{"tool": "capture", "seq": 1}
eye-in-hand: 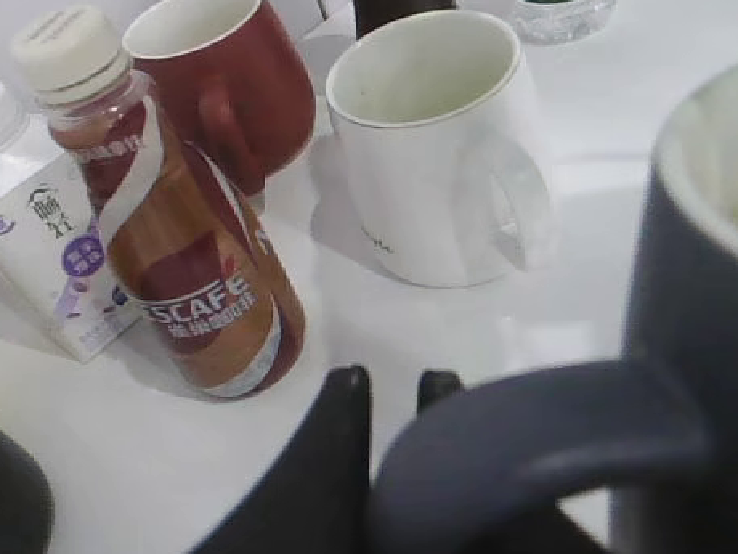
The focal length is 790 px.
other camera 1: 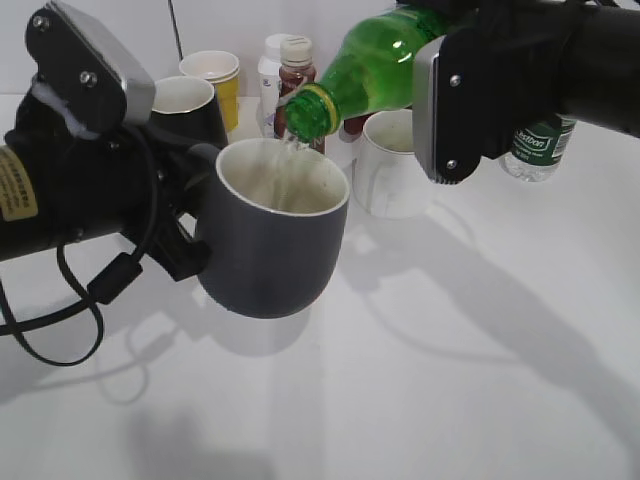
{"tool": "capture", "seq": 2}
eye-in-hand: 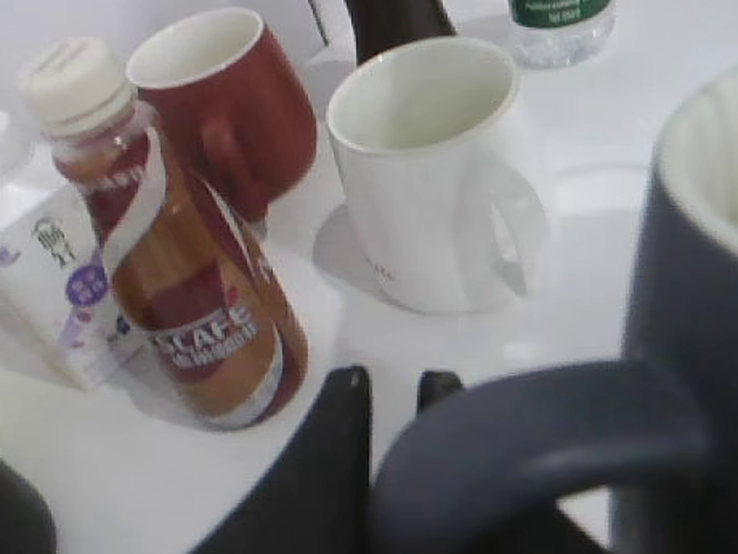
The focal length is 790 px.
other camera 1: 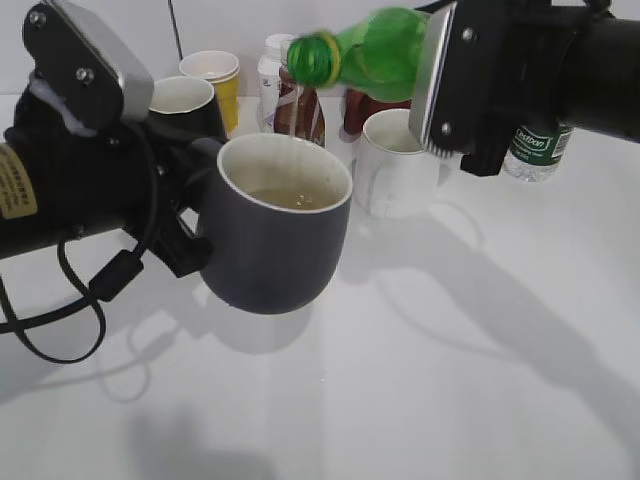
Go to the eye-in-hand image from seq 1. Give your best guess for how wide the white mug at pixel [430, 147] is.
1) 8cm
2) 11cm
1)
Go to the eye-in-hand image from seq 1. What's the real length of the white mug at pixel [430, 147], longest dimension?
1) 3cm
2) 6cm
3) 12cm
3)
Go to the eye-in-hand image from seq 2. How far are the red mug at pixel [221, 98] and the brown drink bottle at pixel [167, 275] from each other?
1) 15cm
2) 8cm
1)
